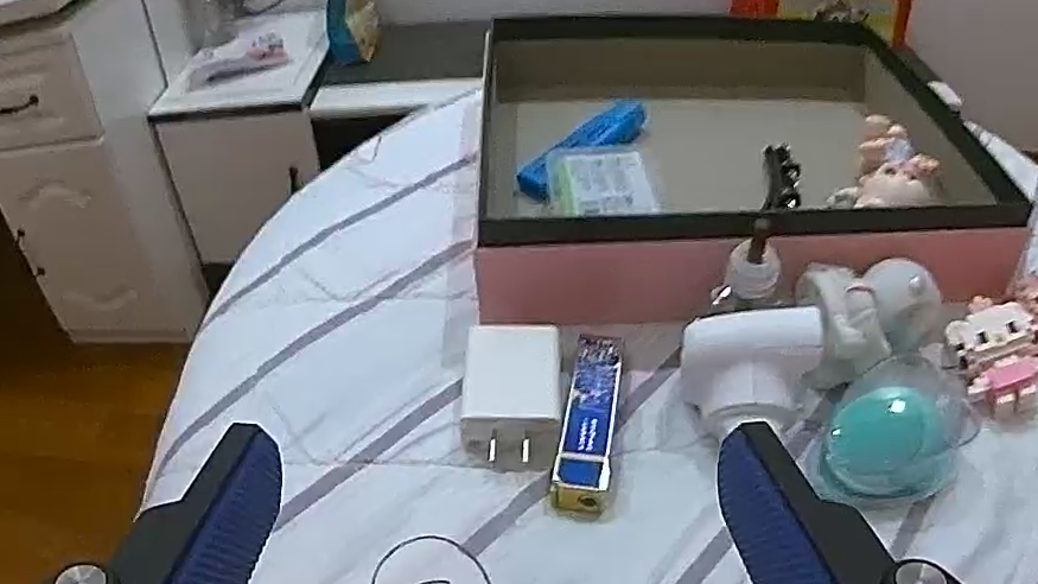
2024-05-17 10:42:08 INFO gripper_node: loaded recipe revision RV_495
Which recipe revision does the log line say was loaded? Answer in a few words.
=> RV_495
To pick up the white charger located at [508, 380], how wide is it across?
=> 0.039 m
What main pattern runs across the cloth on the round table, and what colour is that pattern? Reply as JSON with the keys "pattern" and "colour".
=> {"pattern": "stripes", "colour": "grey"}
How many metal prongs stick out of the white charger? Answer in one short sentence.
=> The white charger has two metal prongs.
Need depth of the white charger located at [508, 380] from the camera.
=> 0.284 m
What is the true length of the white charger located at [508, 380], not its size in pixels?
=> 0.058 m
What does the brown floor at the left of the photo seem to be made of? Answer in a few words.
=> Wood or wood-look boards
